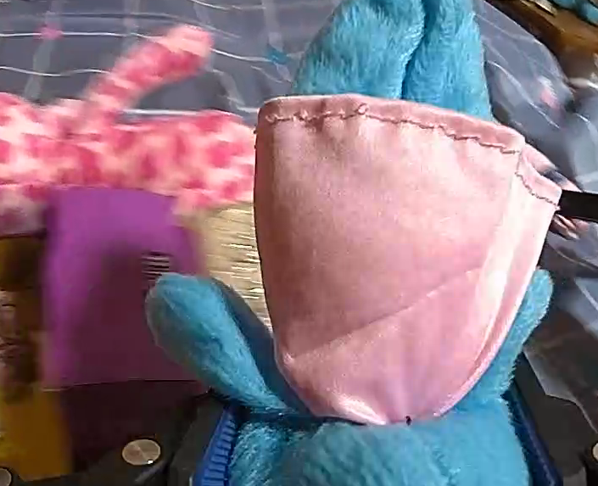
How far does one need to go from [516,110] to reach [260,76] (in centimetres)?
34.3

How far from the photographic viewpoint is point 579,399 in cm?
34.8

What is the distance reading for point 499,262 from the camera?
89 millimetres

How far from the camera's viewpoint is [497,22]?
0.81 metres

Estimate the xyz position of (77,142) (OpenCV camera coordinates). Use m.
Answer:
(-0.138, -0.059, 0.297)

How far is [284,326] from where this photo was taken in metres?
0.09

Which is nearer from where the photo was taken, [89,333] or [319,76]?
[319,76]

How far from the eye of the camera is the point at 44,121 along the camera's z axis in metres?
0.31

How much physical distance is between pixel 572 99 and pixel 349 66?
80.9cm

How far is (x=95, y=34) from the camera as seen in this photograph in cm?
56.2

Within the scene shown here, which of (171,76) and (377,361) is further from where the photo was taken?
(171,76)

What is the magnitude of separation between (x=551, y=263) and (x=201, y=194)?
0.34 meters

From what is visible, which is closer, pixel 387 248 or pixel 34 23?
pixel 387 248

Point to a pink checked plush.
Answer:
(80, 148)

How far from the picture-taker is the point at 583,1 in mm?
1056

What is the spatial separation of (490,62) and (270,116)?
0.63 meters

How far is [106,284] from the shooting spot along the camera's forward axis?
0.657 feet

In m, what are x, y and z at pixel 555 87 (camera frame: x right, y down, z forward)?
(0.415, -0.254, 0.752)
